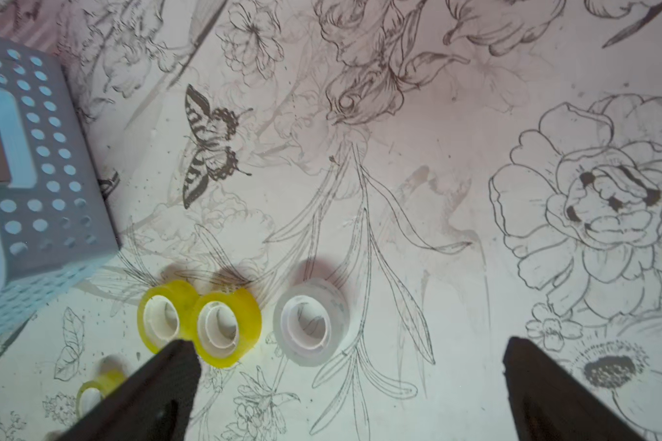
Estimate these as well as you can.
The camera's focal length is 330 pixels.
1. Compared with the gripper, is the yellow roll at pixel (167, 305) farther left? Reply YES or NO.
YES
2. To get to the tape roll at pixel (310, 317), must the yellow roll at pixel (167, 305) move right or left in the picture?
Right
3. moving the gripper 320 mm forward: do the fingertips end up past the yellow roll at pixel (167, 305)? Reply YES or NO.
YES
